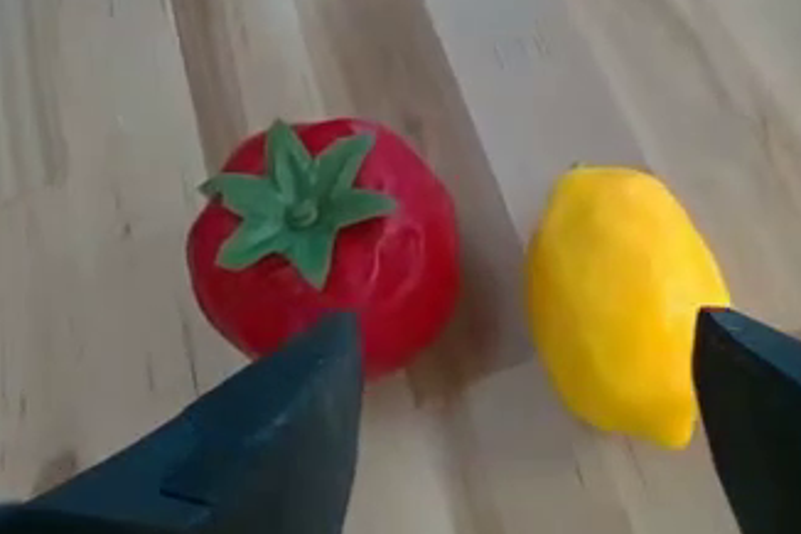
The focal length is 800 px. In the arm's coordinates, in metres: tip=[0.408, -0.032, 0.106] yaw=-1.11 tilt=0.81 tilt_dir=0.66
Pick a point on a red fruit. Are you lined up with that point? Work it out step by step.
Red fruit: pixel (328, 242)
Going straight down, the gripper lands at: (593, 449)
Error right in the image: about -0.052 m
Error up in the image: about 0.036 m
Image right, in the arm's axes = (cos(yaw), sin(yaw)) = (cos(-1.11), sin(-1.11)) = (0.445, -0.896)
Image up, in the arm's axes = (-sin(yaw), cos(yaw)) = (0.896, 0.445)
Move = error right * image right + error up * image up = -0.052 * (0.445, -0.896) + 0.036 * (0.896, 0.445) = (0.009, 0.063) m
New position = tip + move = (0.408, -0.032) + (0.009, 0.063) = (0.417, 0.031) m
Length of the move = sqrt(0.009^2 + 0.063^2) = 0.064 m
Lined up (within 0.02 m)? 0.064 >= 0.02, so no
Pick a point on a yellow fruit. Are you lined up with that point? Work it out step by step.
Yellow fruit: pixel (625, 301)
Going straight down, the gripper lands at: (593, 449)
Error right in the image: about 0.011 m
Error up in the image: about 0.026 m
Image right, in the arm's axes = (cos(yaw), sin(yaw)) = (cos(-1.11), sin(-1.11)) = (0.445, -0.896)
Image up, in the arm's axes = (-sin(yaw), cos(yaw)) = (0.896, 0.445)
Move = error right * image right + error up * image up = 0.011 * (0.445, -0.896) + 0.026 * (0.896, 0.445) = (0.028, 0.002) m
New position = tip + move = (0.408, -0.032) + (0.028, 0.002) = (0.436, -0.030) m
Length of the move = sqrt(0.028^2 + 0.002^2) = 0.028 m
Lined up (within 0.02 m)? 0.028 >= 0.02, so no
